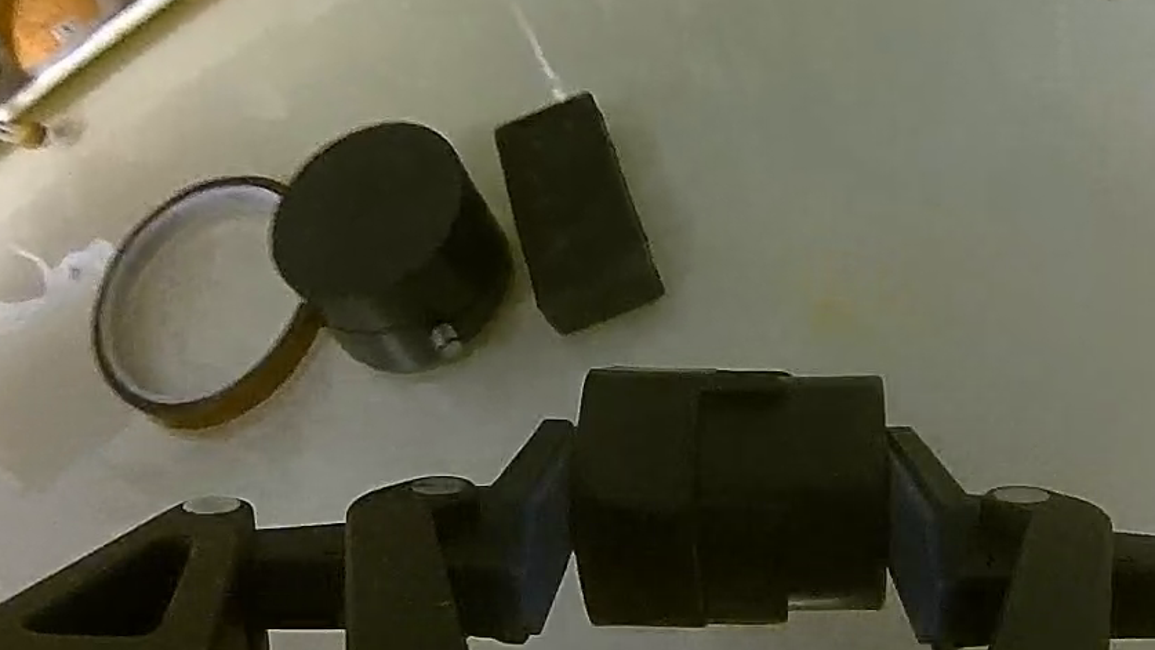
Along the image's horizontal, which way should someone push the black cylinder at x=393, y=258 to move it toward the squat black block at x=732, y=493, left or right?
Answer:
Right
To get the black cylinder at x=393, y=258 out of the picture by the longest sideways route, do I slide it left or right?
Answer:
Right
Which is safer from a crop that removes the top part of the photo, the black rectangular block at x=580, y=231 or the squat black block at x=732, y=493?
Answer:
The squat black block
